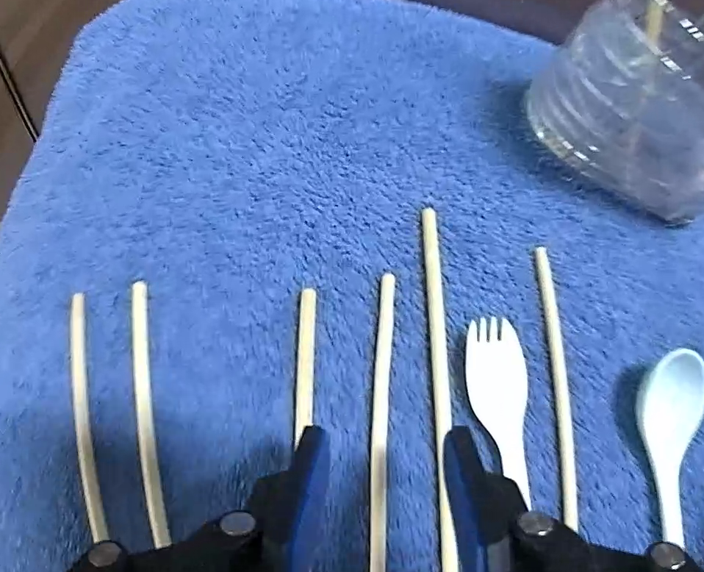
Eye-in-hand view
The surface at 284,33 is it farther from camera than the surface at 226,365? Answer yes or no.
yes
Tell me how far into the scene the surface at 220,457 sits, measured from the camera. (Unit: centimeters) Round it. Spell it out.
fourteen centimetres
How far away does the surface at 627,318 sit from the point where this was shot? (Unit: centimeters) Round it. Spell it out.
twenty centimetres
what depth is the surface at 422,464 at
(Unit: centimeters) Round it. Spell it out.
fifteen centimetres
hey which is further back, the surface at 367,187 or the surface at 474,451
the surface at 367,187
I want to know how far the surface at 627,318 is from the surface at 220,457. (Unit: centimeters) Round it. Spell it out.
twenty centimetres
